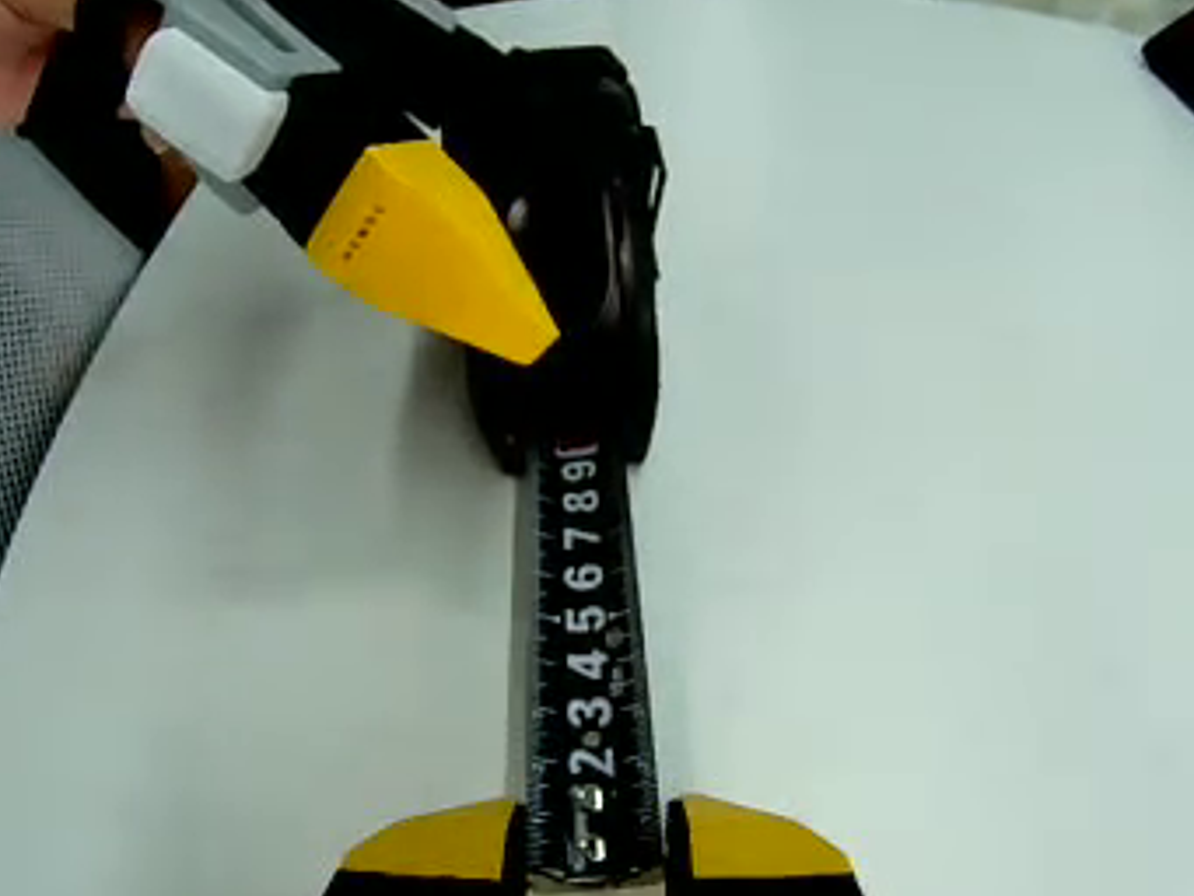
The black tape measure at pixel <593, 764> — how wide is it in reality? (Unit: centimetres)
Around 2.1 cm

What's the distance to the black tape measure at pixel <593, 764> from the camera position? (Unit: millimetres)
Around 119 mm

